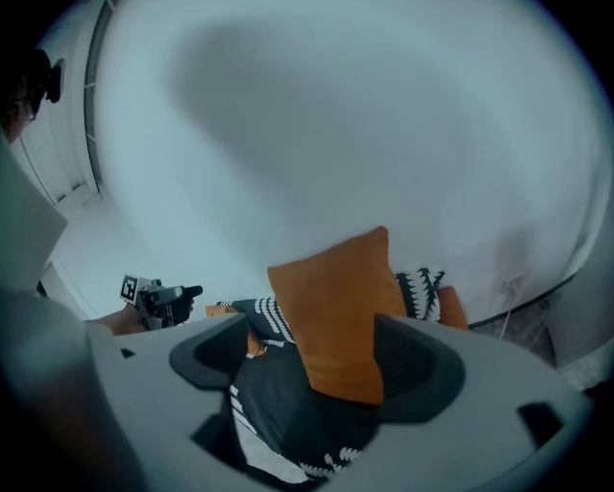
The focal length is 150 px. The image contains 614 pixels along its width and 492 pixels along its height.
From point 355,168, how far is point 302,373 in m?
0.788

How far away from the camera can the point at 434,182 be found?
202 millimetres

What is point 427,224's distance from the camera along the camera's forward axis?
0.253 m

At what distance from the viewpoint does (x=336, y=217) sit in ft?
1.036

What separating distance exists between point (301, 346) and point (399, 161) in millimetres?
550

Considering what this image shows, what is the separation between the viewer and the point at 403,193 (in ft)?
0.776

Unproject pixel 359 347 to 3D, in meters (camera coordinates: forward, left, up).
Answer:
(0.277, -0.116, -0.227)

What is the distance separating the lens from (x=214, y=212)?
427mm

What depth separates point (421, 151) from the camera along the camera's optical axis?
0.181 m

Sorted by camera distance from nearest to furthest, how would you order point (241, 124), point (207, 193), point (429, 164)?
point (429, 164), point (241, 124), point (207, 193)

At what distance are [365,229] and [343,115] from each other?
0.738ft

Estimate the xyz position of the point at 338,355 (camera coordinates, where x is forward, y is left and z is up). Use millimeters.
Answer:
(310, -76, -273)

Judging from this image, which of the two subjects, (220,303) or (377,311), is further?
(220,303)

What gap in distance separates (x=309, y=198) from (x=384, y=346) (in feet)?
0.951

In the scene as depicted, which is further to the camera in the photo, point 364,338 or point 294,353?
point 294,353

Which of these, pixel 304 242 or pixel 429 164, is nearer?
pixel 429 164

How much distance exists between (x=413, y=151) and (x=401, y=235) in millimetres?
172

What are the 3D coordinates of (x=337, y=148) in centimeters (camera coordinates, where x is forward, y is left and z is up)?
(22.7, -5.3, 17.1)

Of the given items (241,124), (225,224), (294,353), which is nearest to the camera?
(241,124)

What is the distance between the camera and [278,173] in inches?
11.36

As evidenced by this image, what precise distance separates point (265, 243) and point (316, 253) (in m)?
0.164

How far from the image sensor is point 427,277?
307 mm

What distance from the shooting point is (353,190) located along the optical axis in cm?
26.6
